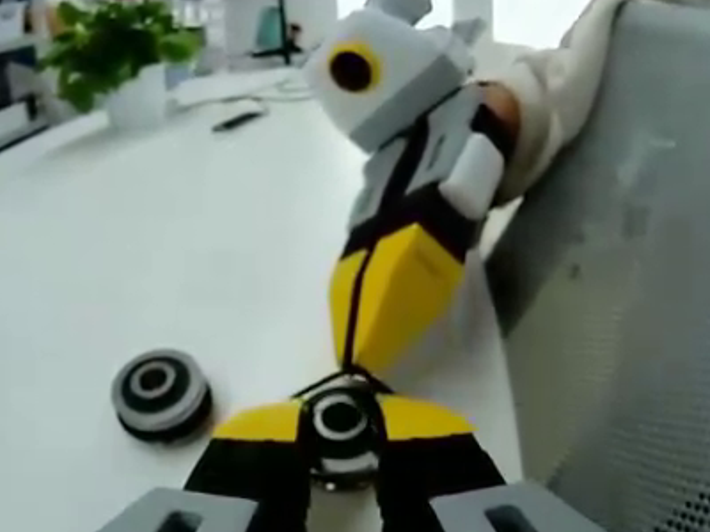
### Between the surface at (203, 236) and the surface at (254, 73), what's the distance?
1423 millimeters

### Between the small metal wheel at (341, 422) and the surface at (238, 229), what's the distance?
198 millimeters

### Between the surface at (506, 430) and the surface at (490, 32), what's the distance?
5534 millimeters

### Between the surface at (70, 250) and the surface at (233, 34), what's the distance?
5455 millimeters

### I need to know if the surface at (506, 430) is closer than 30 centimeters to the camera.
yes

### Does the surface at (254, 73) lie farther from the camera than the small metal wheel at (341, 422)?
yes

